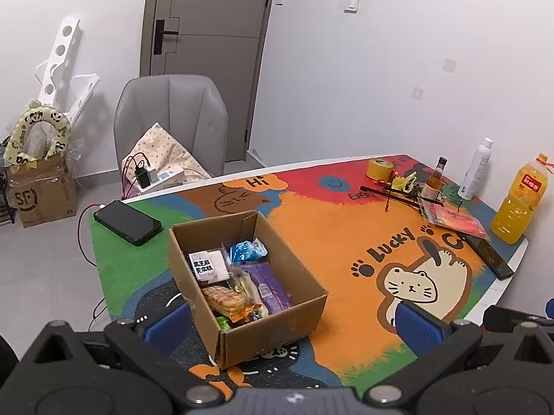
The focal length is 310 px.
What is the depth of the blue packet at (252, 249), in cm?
51.7
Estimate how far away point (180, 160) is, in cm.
118.6
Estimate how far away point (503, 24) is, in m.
0.765
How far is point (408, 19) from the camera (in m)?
1.086
